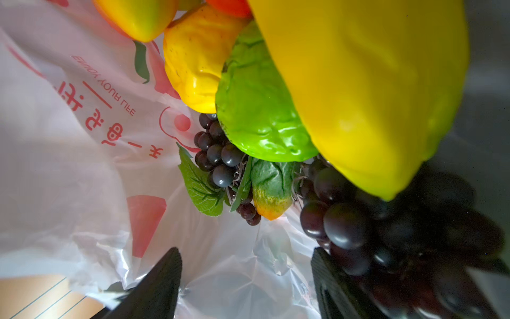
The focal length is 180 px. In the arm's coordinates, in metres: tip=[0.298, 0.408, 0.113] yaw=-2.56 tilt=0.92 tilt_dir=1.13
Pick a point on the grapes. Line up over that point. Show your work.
Grapes: at (345, 226)
Spot straight below the gripper: (312, 193)
Error right in the picture ≈ 0.022 m
Error up in the picture ≈ 0.030 m (as if seen from straight overhead; perspective puts the point's pixel below the landing spot)
Picture right, in the arm's axes = (cos(yaw), sin(yaw)) = (cos(-2.56), sin(-2.56)) = (-0.836, -0.549)
Picture up, in the arm's axes = (-sin(yaw), cos(yaw)) = (0.549, -0.836)
Move = error right × picture right + error up × picture up = 0.022 × (-0.836, -0.549) + 0.030 × (0.549, -0.836) = (-0.002, -0.037) m
Goal = tip + move = (0.298, 0.408) + (-0.002, -0.037) = (0.296, 0.371) m
Distance to move = √((-0.002)² + (-0.037)²) = 0.037 m
Lined up to begin with (within 0.02 m)? 0.037 ≥ 0.02, so no
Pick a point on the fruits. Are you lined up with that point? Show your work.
Fruits: at (256, 110)
Spot straight below the gripper: (312, 193)
Error right in the picture ≈ -0.031 m
Error up in the picture ≈ 0.057 m
Picture right, in the arm's axes = (cos(yaw), sin(yaw)) = (cos(-2.56), sin(-2.56)) = (-0.836, -0.549)
Picture up, in the arm's axes = (-sin(yaw), cos(yaw)) = (0.549, -0.836)
Move = error right × picture right + error up × picture up = -0.031 × (-0.836, -0.549) + 0.057 × (0.549, -0.836) = (0.057, -0.031) m
Goal = tip + move = (0.298, 0.408) + (0.057, -0.031) = (0.355, 0.377) m
Distance to move = √(0.057² + (-0.031)²) = 0.065 m
Lined up (within 0.02 m)? 0.065 ≥ 0.02, so no
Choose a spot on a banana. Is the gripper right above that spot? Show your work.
Banana: at (372, 83)
Spot straight below the gripper: (312, 193)
Error right in the picture ≈ 0.004 m
Error up in the picture ≈ 0.080 m
Picture right, in the arm's axes = (cos(yaw), sin(yaw)) = (cos(-2.56), sin(-2.56)) = (-0.836, -0.549)
Picture up, in the arm's axes = (-sin(yaw), cos(yaw)) = (0.549, -0.836)
Move = error right × picture right + error up × picture up = 0.004 × (-0.836, -0.549) + 0.080 × (0.549, -0.836) = (0.041, -0.069) m
Goal = tip + move = (0.298, 0.408) + (0.041, -0.069) = (0.339, 0.339) m
Distance to move = √(0.041² + (-0.069)²) = 0.080 m
Lined up (within 0.02 m)? 0.080 ≥ 0.02, so no
